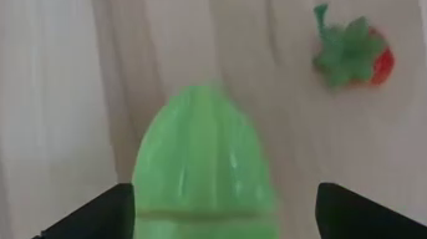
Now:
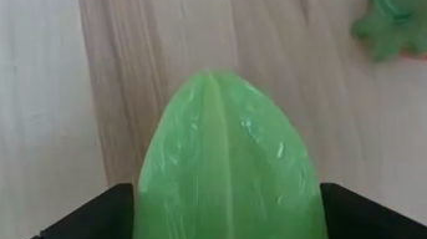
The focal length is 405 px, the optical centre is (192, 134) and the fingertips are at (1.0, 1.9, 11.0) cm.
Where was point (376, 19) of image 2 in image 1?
[329, 55]
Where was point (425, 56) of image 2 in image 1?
[369, 83]
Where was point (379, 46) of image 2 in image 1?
[333, 76]
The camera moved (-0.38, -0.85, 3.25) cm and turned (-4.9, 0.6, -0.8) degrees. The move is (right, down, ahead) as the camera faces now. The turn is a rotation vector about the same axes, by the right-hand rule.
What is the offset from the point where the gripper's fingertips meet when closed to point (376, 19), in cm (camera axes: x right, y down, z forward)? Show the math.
In image 1: (329, 55)
Lens distortion: small
With the camera's turn undone = (329, 55) rotated by (4.9, -0.6, 0.8) degrees = (328, 21)
Shift in x = 328 - 376 = -48 px
Pixels from centre = 328 - 192 = 136 px
Depth = (focal length × move right - pixels from centre × move ahead) / shift = (405 × (-0.38) - 136 × 3.25) / (-48) = (-153.9 - 442) / (-48) = -595.9 / (-48) = 12.4 cm
Right of the camera = (x - centre x) × depth / focal length = (376 - 192) × 12.4 / 405 = 5.6 cm
Down from the camera = (y - centre y) × depth / focal length = (19 - 134) × 12.4 / 405 = -3.5 cm
Offset = (right, down, depth) - fingertips = (5.6, -3.5, 12.4) - (1.0, 1.9, 11.0) = (4.6, -5.4, 1.4) cm
Between the fingers? no
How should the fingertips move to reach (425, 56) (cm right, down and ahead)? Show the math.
In image 1: (369, 83)
Lens distortion: small
With the camera's turn undone = (369, 83) rotated by (4.9, -0.6, 0.8) degrees = (367, 50)
Shift in x = 367 - 425 = -58 px
Pixels from centre = 367 - 192 = 175 px
Depth = (focal length × move right - pixels from centre × move ahead) / shift = (405 × (-0.38) - 175 × 3.25) / (-58) = (-153.9 - 568.75) / (-58) = -722.65 / (-58) = 12.5 cm
Right of the camera = (x - centre x) × depth / focal length = (425 - 192) × 12.5 / 405 = 7.2 cm
Down from the camera = (y - centre y) × depth / focal length = (56 - 134) × 12.5 / 405 = -2.4 cm
Offset = (right, down, depth) - fingertips = (7.2, -2.4, 12.5) - (1.0, 1.9, 11.0) = (6.2, -4.3, 1.5) cm
Between the fingers? no
